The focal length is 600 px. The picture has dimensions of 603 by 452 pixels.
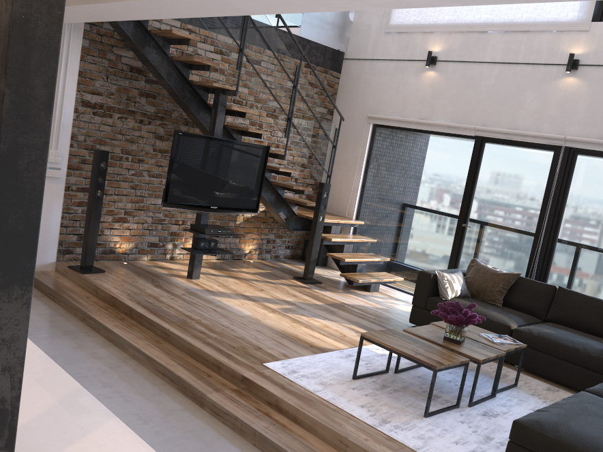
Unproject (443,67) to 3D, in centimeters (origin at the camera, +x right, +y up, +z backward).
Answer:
(170, 191, -729)

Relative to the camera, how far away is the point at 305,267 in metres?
7.26

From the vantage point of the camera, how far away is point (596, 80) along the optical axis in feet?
19.8

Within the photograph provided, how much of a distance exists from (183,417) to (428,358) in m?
1.60

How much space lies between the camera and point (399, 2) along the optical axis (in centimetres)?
253

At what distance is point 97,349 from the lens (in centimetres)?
459

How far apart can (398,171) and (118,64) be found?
11.8 feet

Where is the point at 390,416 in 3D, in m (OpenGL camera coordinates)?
(0.56, -1.20, -3.78)

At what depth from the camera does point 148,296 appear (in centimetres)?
551

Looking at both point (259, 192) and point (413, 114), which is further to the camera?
point (413, 114)

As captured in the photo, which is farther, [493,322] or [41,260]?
[41,260]

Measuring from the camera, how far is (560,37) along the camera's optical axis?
6305 mm

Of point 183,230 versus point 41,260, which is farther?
point 183,230

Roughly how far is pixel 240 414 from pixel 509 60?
5.01 meters

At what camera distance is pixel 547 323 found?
562 centimetres

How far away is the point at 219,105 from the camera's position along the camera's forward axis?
618cm

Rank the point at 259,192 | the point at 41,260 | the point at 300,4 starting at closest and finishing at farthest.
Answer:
the point at 300,4 < the point at 41,260 < the point at 259,192

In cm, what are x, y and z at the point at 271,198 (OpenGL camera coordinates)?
(-36, 34, -741)

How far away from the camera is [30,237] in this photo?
1273mm

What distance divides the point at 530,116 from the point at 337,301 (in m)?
2.87

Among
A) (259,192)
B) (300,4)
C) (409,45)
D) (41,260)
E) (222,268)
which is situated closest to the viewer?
(300,4)

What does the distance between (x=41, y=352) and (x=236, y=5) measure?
199cm

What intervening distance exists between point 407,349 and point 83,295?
10.1ft
